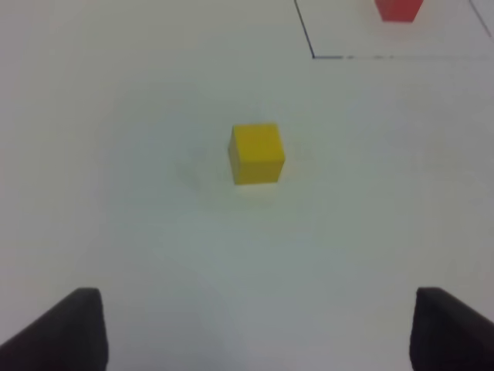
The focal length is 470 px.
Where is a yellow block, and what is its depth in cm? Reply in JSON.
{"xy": [256, 153], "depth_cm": 38.6}
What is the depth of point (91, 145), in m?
0.421
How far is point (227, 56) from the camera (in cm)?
51.3
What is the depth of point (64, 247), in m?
0.362
